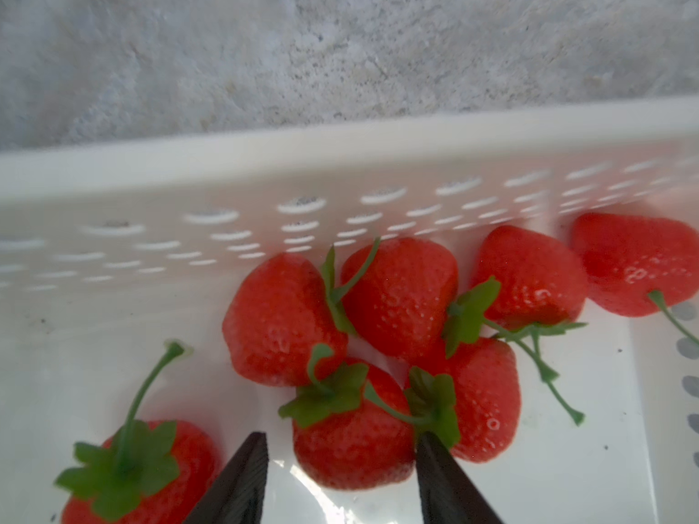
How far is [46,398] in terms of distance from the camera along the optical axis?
0.103 m

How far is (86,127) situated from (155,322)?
0.072 m

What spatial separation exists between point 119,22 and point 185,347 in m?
0.118

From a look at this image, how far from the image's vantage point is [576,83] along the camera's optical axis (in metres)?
0.151

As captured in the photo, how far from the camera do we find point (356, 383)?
9.2 cm

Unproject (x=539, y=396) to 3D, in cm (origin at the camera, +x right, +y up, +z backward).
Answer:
(8.5, -5.6, -13.6)

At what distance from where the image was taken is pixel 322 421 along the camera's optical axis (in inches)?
3.60

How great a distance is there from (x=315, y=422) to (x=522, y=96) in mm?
158

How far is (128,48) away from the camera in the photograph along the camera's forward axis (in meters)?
0.116

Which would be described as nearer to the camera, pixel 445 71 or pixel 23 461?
pixel 23 461

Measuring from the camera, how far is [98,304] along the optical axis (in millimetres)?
108

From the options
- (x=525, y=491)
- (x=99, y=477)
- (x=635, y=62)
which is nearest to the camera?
(x=99, y=477)

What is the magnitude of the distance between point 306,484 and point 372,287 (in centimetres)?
8.1

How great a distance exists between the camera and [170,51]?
0.389 feet

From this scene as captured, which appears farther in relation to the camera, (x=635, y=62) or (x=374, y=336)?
(x=635, y=62)

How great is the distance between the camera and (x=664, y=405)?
135 mm

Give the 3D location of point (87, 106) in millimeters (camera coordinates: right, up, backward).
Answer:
(-97, 54, -112)

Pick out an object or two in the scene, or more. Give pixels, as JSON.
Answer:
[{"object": "basket", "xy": [244, 153]}]
